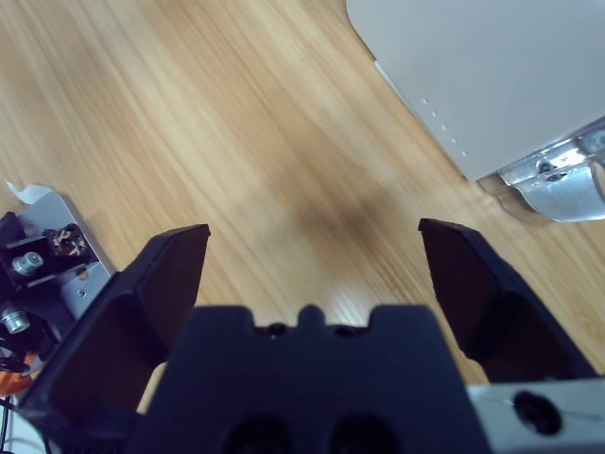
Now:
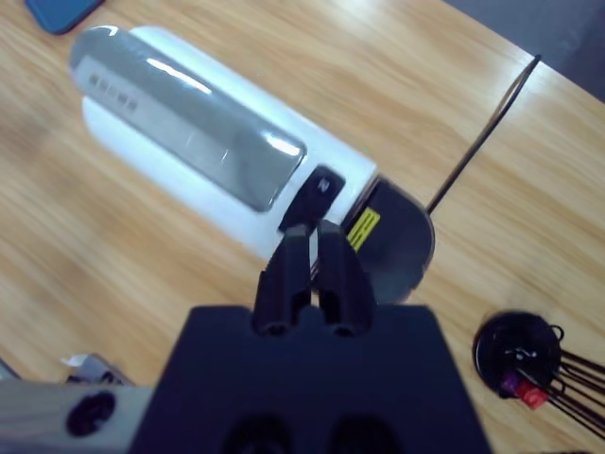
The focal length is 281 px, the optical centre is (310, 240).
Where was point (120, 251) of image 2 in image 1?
[169, 49]
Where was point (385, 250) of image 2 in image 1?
out of view
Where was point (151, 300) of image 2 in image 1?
[191, 141]
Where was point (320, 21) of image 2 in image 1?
out of view
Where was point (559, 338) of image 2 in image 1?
out of view
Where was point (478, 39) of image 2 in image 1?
out of view
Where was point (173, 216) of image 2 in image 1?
[274, 23]
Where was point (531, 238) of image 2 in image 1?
out of view
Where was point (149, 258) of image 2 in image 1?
[212, 75]
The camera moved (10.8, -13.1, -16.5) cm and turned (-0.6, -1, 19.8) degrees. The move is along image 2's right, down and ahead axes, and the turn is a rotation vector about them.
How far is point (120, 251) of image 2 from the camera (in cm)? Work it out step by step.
Same point in image 1: (169, 49)
Lens distortion: small
With the camera's turn undone = (169, 49) rotated by (0.6, 1, -19.8) degrees = (118, 105)
Shift in y = 105 - 251 = -146 px
Pixels from centre = 105 - 240 = -135 px
Depth = (focal length * move down - pixels from centre * move ahead) / shift = (281 * (-13.1) - (-135) * (-16.5)) / (-146) = (-3681.1 - 2227.5) / (-146) = -5908.6 / (-146) = 40.5 cm
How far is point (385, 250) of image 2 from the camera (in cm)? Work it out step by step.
Same point in image 1: out of view, so can't triangulate
Depth by eye: about 21.5 cm
